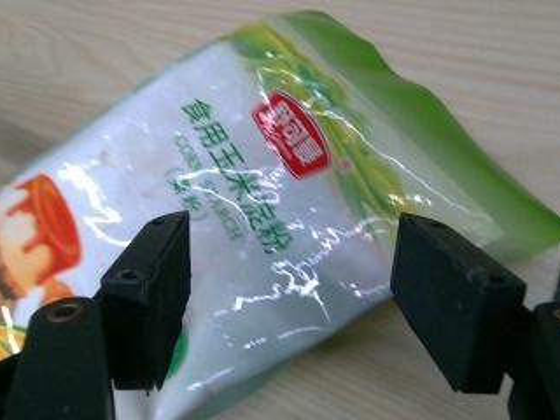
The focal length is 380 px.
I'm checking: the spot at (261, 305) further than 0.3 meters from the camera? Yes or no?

No

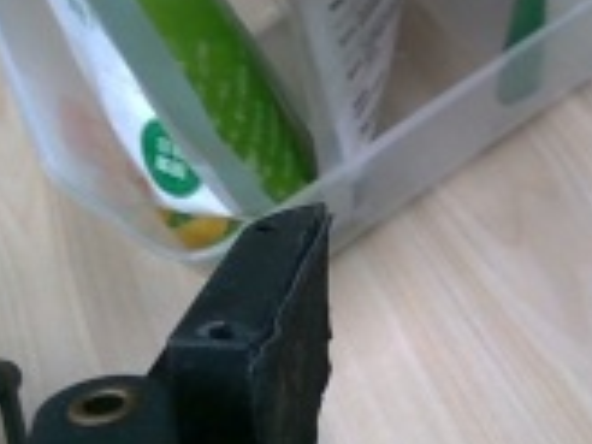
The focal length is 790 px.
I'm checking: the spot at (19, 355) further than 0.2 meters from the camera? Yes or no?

Yes

